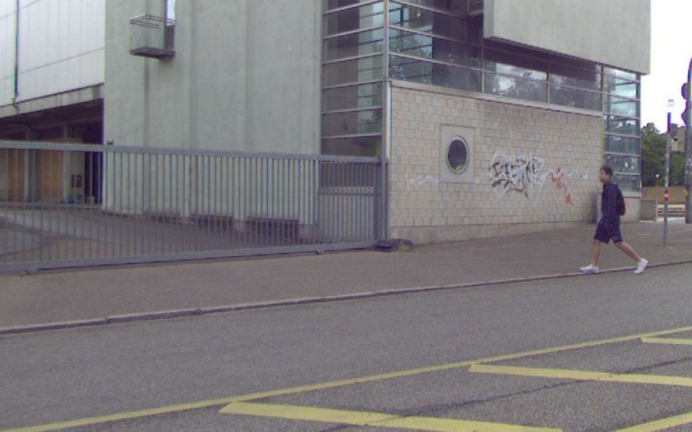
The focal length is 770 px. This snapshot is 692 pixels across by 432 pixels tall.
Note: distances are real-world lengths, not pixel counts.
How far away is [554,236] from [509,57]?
221 inches

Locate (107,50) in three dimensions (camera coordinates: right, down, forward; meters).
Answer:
(-8.49, -5.68, 27.62)

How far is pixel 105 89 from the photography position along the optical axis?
90.9 feet

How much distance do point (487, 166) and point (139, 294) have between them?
39.5ft

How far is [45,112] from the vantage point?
4189 cm

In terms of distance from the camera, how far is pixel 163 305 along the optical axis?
953cm

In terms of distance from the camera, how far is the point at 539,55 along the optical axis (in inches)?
846

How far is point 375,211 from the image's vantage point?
57.4 feet

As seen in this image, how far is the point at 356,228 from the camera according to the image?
1802cm

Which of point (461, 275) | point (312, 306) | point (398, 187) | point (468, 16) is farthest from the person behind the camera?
point (468, 16)

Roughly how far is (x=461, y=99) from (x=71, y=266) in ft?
34.8

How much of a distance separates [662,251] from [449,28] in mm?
8177

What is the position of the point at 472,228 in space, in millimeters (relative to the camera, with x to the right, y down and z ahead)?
(3282, 312, 19661)

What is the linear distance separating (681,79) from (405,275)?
59.1ft

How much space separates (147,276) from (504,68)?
40.4ft

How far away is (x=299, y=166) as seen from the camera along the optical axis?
63.7 ft

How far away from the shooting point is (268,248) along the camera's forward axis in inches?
601

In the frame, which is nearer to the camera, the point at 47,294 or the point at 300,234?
the point at 47,294

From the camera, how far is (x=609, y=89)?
2409 cm

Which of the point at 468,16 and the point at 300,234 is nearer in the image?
the point at 300,234

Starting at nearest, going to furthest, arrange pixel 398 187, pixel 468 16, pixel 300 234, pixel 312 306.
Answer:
1. pixel 312 306
2. pixel 300 234
3. pixel 398 187
4. pixel 468 16

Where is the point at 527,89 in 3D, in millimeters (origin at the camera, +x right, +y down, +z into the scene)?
(5244, -3505, 21715)

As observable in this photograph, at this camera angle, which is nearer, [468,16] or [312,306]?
[312,306]
